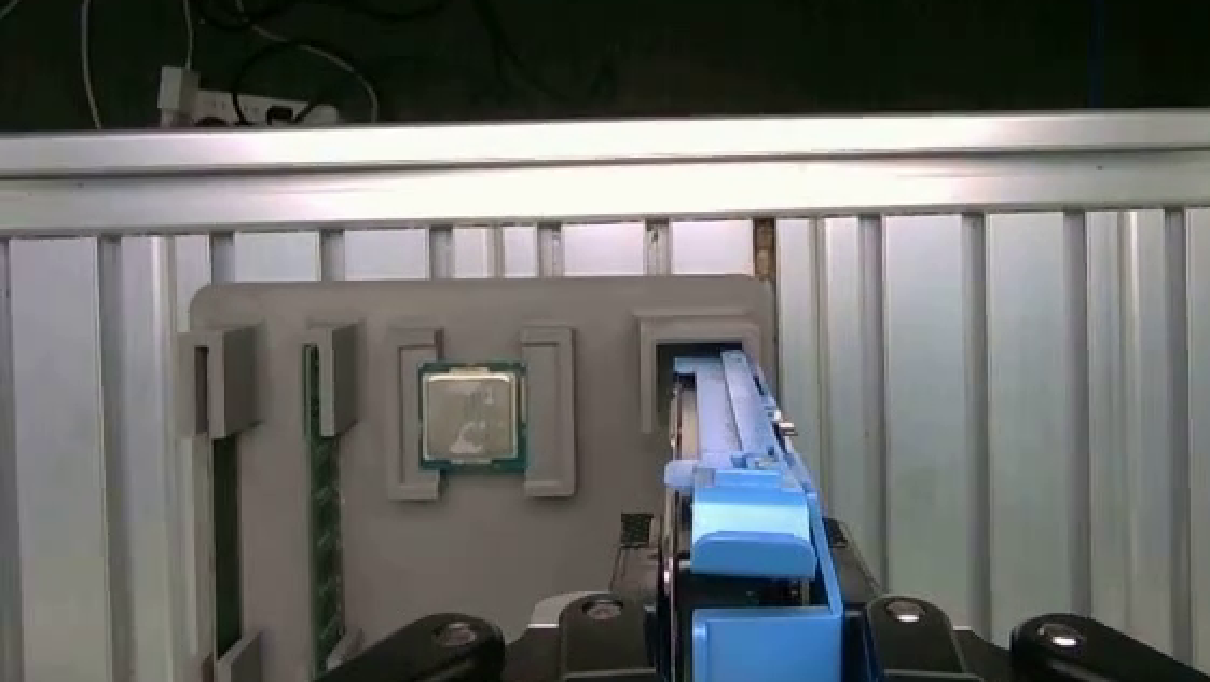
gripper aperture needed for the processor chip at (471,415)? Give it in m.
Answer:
0.036 m
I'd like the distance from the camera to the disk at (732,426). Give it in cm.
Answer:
18.4 cm
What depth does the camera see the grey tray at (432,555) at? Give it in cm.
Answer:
30.7 cm
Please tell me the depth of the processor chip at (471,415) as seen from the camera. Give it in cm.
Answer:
29.5 cm
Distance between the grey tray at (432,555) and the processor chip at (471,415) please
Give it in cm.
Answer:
5.8 cm
